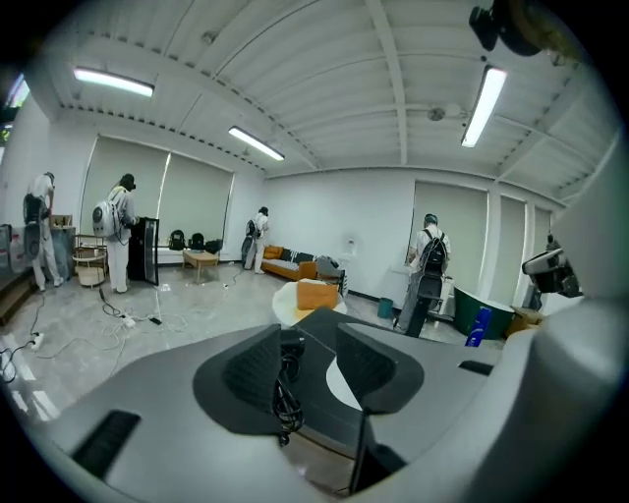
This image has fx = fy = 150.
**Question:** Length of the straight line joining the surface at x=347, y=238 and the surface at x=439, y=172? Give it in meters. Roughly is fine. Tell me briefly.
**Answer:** Approximately 2.4 m.

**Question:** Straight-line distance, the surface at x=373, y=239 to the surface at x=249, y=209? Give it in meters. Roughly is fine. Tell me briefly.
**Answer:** I'd say 3.7 m.

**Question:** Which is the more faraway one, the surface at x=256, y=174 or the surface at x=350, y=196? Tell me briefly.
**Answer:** The surface at x=256, y=174, it's more distant.

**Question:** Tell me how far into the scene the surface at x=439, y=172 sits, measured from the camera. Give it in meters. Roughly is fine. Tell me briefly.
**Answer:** I'd estimate 2.2 m.

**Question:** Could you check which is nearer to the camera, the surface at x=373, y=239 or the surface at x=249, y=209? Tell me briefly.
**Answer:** Going with the surface at x=373, y=239.

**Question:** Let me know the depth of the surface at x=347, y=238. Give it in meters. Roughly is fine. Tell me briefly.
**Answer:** Somewhere near 3.1 m.

